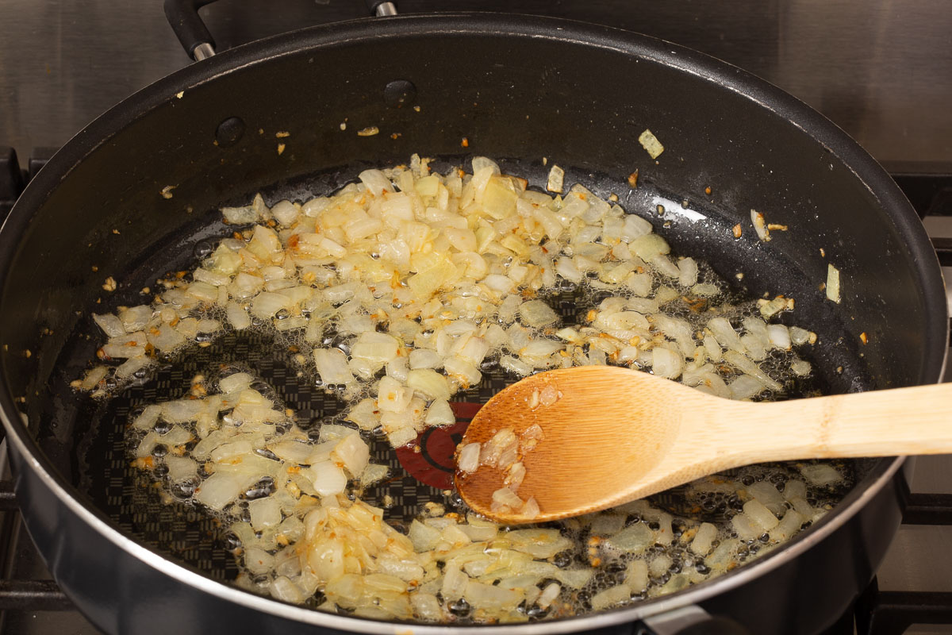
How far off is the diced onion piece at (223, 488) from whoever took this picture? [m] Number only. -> 0.348
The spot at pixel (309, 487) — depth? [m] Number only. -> 0.350
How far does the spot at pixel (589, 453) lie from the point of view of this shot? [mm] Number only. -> 340
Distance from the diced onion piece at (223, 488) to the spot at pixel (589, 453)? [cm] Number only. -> 9.2
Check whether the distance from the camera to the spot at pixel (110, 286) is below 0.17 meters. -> No
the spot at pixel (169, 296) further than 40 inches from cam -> No
